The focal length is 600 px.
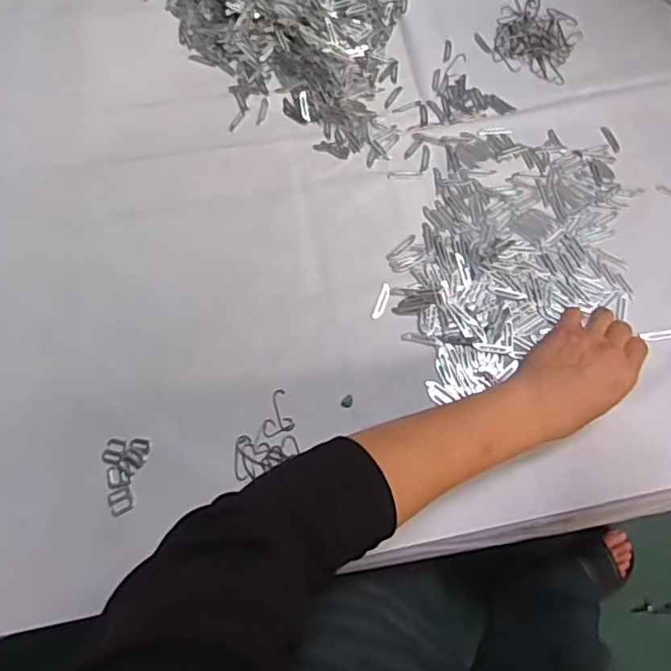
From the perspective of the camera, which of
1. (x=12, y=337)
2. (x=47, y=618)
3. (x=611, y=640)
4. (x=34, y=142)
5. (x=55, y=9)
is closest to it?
(x=47, y=618)

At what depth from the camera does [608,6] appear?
636 mm

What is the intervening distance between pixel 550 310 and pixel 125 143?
44.3 centimetres

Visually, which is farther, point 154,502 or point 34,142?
point 34,142

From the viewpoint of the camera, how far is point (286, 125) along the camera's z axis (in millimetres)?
606

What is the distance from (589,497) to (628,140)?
13.64 inches

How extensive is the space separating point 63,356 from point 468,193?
0.39 meters

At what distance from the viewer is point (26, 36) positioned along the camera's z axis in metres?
0.66

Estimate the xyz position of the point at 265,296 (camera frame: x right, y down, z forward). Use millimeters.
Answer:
(-61, -37, 540)

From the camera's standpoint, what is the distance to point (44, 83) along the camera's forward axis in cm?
62.9

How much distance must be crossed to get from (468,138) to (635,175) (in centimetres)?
16.7

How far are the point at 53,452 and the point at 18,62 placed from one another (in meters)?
0.42

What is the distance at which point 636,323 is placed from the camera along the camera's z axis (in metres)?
0.51

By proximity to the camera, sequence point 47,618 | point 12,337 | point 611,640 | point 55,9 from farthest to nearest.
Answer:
point 611,640 > point 55,9 > point 12,337 > point 47,618

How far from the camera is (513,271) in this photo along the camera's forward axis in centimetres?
53.1

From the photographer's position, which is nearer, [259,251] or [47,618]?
[47,618]

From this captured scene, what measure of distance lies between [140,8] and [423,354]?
51.6 cm

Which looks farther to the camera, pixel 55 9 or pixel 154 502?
pixel 55 9

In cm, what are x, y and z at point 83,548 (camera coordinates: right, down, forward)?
(-18.5, 15.3, 48.4)

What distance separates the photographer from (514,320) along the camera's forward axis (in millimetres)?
518

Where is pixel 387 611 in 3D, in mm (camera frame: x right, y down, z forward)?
(44, 220, 522)

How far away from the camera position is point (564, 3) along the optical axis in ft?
2.09

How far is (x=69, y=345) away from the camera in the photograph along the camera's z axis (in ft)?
1.76
